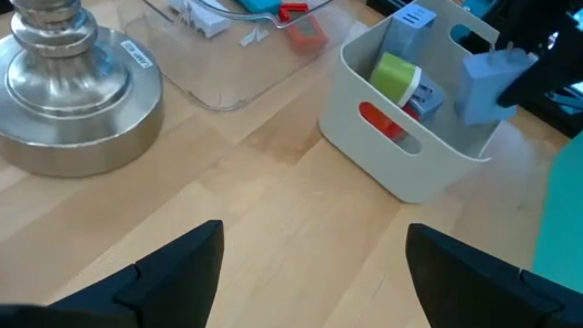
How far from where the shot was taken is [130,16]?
12.12 inches

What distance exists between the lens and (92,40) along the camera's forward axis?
22.7cm

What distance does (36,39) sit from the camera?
0.681 feet

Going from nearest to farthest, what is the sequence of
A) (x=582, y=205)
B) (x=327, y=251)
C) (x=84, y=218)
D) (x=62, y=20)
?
1. (x=62, y=20)
2. (x=84, y=218)
3. (x=327, y=251)
4. (x=582, y=205)

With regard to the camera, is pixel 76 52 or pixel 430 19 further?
pixel 430 19

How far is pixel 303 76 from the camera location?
37.7 centimetres

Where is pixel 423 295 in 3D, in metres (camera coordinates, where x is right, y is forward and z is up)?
(0.035, 0.094, -0.035)

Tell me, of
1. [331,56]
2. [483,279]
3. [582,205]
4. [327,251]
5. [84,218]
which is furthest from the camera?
[331,56]

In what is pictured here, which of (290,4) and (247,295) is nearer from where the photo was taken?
(247,295)

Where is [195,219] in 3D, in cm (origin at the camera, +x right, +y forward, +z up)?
(-7.0, 25.6, -4.0)

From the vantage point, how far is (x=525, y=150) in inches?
16.11

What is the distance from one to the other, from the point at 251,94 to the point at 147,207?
0.14 meters

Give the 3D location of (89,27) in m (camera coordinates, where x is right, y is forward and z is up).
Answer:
(-0.128, 0.223, 0.087)

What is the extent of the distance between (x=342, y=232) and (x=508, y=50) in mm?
200

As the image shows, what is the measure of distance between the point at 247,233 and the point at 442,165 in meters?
0.15

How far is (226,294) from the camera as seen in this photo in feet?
0.76

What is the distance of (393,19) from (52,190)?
12.31 inches

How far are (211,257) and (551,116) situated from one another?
494mm

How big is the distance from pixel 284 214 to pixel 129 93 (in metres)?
0.15

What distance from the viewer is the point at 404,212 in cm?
31.2

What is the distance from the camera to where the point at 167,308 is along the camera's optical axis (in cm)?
6.7

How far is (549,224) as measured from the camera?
1.093 ft

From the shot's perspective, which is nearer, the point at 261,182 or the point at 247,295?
the point at 247,295
